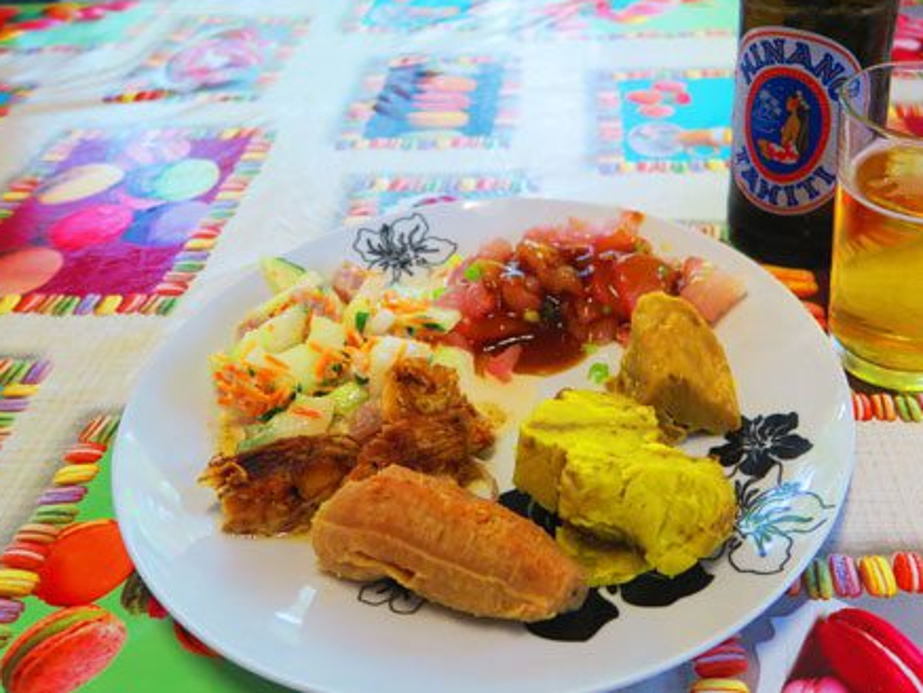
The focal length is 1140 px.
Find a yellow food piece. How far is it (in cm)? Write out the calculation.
Position in the image: (622, 487)
Edges: (524, 423), (712, 550)
Span in pixels = √((712 - 524)² + (550 - 423)²) = 227 px
Physical span ≈ 7.0 cm
Depth = focal length · physical span / span in pixels = 1140 · 7.0 / 227 = 35.2 cm
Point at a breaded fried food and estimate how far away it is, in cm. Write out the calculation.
Position in the image: (444, 548)
Edges: (317, 510), (586, 590)
Span in pixels = √((586 - 317)² + (590 - 510)²) = 281 px
Physical span ≈ 8.3 cm
Depth = focal length · physical span / span in pixels = 1140 · 8.3 / 281 = 33.7 cm
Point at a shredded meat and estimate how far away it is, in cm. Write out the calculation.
Position in the image: (355, 453)
Edges: (222, 503), (472, 406)
Span in pixels = √((472 - 222)² + (503 - 406)²) = 268 px
Physical span ≈ 8.9 cm
Depth = focal length · physical span / span in pixels = 1140 · 8.9 / 268 = 37.9 cm
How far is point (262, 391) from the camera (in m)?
0.410
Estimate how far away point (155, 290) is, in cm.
51.6
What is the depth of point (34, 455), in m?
0.423
